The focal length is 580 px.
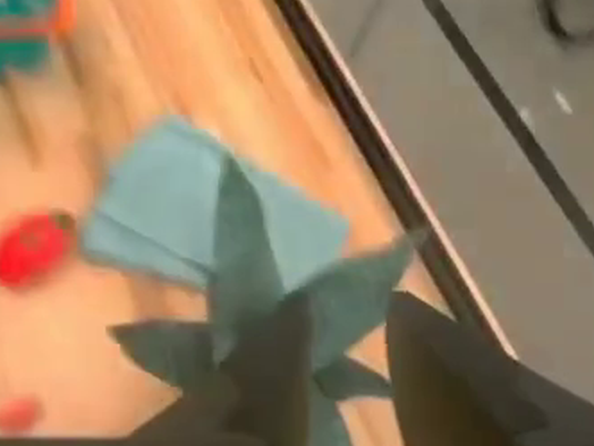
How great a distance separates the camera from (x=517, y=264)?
1602 mm

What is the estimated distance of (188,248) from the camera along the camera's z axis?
524 mm

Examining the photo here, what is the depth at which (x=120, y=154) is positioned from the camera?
1.815 ft

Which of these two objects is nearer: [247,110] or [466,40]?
[247,110]

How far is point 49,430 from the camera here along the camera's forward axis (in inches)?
17.74

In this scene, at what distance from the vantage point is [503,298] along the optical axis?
5.089 feet

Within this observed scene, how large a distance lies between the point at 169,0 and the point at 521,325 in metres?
1.271

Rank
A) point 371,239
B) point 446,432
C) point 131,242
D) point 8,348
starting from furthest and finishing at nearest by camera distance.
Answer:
point 371,239, point 131,242, point 8,348, point 446,432

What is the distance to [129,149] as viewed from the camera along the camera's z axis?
545mm

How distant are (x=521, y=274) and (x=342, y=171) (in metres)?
1.161

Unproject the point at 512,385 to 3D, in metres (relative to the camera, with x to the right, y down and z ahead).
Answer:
(0.026, 0.019, 0.069)

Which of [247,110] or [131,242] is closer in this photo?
[131,242]

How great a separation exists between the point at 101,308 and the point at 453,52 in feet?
5.367

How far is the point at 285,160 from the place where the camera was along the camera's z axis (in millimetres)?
591

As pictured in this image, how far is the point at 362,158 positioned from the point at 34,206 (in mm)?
323

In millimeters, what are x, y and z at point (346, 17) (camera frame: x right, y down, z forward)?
(156, -649, 1809)

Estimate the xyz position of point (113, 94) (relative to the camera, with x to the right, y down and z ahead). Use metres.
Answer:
(-0.183, -0.129, 0.577)

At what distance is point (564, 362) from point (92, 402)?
4.547 feet

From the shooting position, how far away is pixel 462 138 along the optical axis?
67.95 inches

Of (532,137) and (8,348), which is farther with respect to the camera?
(532,137)

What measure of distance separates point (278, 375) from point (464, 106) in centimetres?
181.9

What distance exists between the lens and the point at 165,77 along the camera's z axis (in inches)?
23.52

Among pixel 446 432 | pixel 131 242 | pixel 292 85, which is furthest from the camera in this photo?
pixel 292 85
